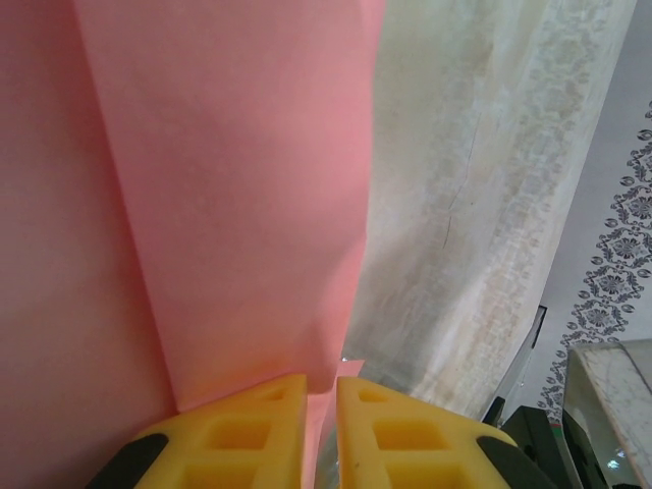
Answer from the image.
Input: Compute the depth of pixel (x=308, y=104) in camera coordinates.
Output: 7.1 centimeters
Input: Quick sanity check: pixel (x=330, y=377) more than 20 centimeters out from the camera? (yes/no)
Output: No
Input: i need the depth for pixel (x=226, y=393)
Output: 7.7 centimeters
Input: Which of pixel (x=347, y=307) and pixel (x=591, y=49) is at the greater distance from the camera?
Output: Pixel (x=591, y=49)
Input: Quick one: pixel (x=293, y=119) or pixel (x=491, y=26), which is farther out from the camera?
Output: Pixel (x=491, y=26)
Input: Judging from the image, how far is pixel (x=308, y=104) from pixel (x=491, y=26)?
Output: 10.0 centimeters
